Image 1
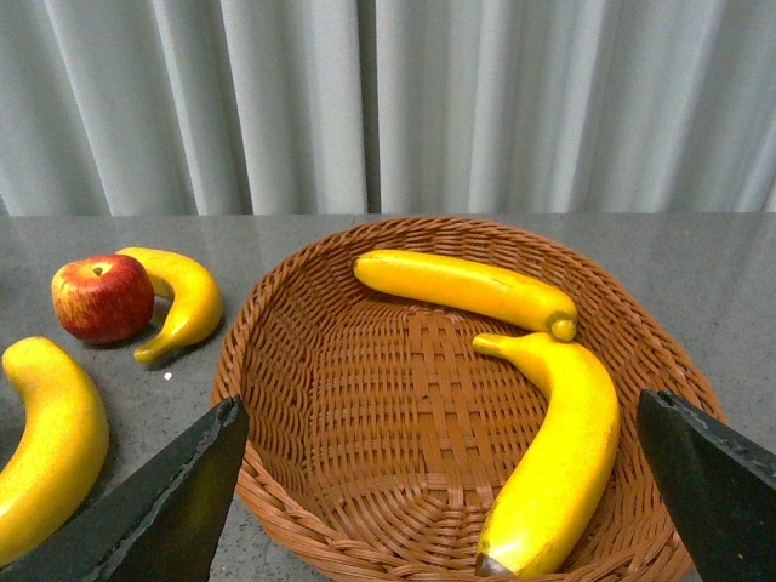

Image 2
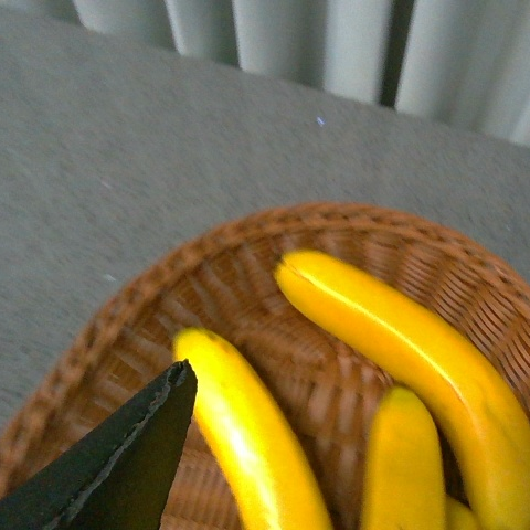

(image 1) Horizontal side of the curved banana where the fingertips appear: right
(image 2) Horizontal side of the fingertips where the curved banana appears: right
